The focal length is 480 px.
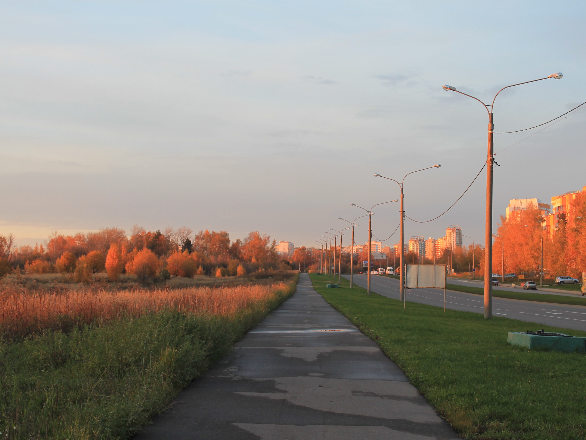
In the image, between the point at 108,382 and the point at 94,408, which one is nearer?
the point at 94,408

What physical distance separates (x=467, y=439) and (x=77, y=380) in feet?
17.9

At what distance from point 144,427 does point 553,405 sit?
213 inches

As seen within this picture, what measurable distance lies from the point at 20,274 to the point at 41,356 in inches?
2385

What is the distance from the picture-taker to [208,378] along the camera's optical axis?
8.63 metres

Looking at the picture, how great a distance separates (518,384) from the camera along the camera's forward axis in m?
7.69

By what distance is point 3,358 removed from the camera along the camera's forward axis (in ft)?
26.0

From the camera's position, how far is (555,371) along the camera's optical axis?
28.2ft

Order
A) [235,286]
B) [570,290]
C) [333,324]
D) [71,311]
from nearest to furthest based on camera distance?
[71,311], [333,324], [235,286], [570,290]

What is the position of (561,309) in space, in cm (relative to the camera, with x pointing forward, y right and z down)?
(3312, 1874, 625)

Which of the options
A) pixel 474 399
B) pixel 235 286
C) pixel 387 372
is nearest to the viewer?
pixel 474 399

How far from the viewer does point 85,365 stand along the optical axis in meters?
8.04

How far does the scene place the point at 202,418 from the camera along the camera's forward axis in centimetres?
613

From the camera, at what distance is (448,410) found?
6.48 meters

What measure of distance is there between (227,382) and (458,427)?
3.98 metres

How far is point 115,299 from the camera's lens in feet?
58.2

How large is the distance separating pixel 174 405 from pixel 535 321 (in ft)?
69.5

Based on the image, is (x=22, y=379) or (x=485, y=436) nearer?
(x=485, y=436)

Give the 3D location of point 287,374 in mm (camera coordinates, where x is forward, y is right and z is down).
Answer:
(9009, -111, 2914)

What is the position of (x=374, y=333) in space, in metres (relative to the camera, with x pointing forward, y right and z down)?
(14.86, 2.55, 3.53)

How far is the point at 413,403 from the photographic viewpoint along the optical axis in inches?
280

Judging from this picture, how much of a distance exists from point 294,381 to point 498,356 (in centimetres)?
470

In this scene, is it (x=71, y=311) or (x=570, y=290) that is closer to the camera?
(x=71, y=311)
